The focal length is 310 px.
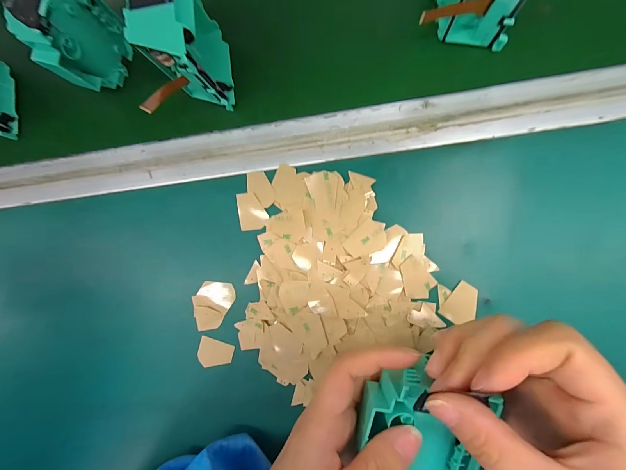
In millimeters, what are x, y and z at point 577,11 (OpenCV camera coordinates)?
(283, -239, 327)

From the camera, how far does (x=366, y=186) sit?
0.232 metres

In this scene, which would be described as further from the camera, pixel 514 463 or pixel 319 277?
pixel 319 277

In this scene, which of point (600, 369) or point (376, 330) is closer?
point (600, 369)

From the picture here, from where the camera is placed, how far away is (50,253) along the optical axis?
0.371 metres

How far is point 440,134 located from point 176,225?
418 millimetres

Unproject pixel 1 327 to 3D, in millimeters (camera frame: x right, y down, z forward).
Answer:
(-347, 103, 341)

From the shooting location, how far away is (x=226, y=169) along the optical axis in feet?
0.822

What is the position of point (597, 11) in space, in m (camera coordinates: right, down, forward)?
(0.294, -0.231, 0.316)

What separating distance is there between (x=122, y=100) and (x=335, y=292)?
0.259 metres

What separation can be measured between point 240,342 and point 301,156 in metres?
0.158

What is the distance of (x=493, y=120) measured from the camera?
0.734 feet

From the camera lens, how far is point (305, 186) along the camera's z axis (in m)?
0.237

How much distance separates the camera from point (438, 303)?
8.96 inches

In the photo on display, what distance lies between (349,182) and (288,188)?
0.159 feet

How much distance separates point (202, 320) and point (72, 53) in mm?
221

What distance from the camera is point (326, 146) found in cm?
24.0

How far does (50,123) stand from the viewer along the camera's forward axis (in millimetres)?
312

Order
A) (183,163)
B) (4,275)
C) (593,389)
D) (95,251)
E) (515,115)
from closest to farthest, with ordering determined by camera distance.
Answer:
1. (593,389)
2. (515,115)
3. (183,163)
4. (4,275)
5. (95,251)

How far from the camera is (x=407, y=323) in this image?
226 mm

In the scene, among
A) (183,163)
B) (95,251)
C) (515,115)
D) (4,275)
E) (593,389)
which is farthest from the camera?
(95,251)

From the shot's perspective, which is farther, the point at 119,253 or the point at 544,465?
the point at 119,253

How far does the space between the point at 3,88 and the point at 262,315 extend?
314 millimetres
